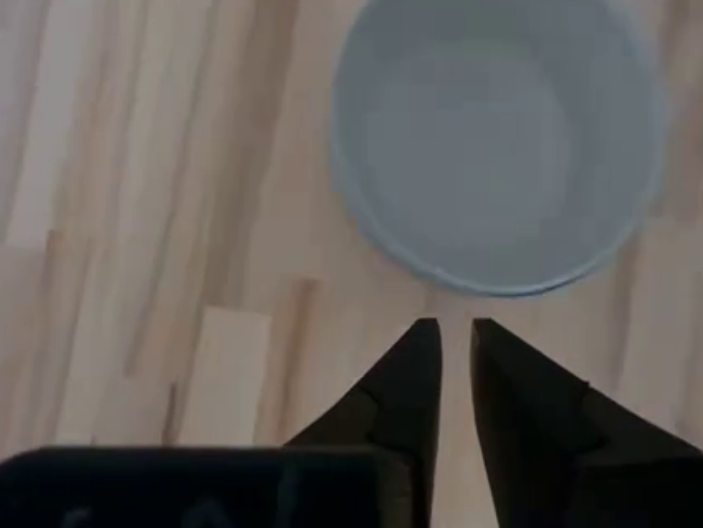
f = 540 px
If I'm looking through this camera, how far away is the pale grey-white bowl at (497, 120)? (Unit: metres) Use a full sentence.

From where the picture was taken, the pale grey-white bowl at (497, 120) is about 0.310 meters away.

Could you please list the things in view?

A pale bluish-grey bowl and the dark jaws of a gripper are in view above a striped wooden surface.

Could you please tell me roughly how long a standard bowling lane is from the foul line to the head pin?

It is about 18.3 metres, or 60 feet, long.

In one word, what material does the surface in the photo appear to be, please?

Wood

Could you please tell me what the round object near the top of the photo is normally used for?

It is normally used for holding or serving food.

